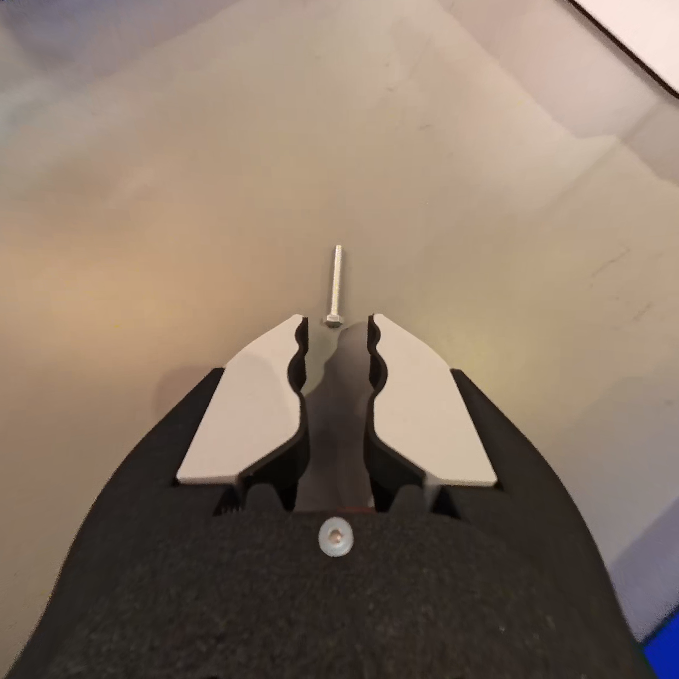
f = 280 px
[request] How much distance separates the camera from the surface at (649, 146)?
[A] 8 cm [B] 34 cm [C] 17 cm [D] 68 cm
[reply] C
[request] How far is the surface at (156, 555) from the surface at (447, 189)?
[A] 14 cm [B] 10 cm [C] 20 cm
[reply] C
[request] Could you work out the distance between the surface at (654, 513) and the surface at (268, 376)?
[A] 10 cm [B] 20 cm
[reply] B
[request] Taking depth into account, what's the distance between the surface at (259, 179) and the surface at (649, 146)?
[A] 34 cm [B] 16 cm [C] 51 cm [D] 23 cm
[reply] D
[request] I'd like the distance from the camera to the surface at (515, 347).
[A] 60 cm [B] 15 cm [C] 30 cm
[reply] B
